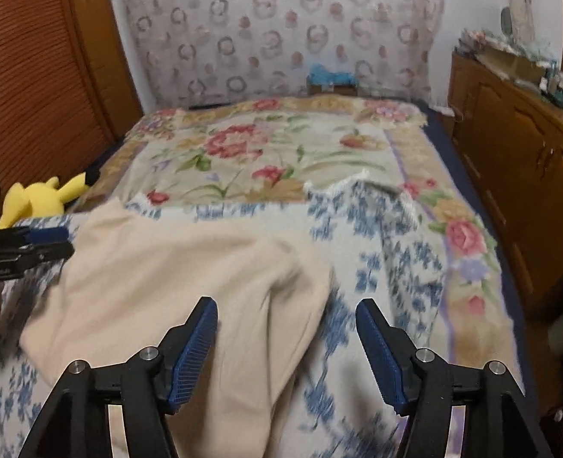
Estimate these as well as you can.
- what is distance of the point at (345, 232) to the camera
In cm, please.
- Maybe 21.9 cm.
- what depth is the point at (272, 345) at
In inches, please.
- I'd say 5.5 in.
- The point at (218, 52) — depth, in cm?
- The point at (218, 52) sits about 159.2 cm away.
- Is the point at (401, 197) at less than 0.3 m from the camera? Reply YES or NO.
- NO
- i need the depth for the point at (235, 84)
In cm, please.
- Approximately 177.3 cm.
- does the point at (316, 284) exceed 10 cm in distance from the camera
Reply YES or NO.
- YES
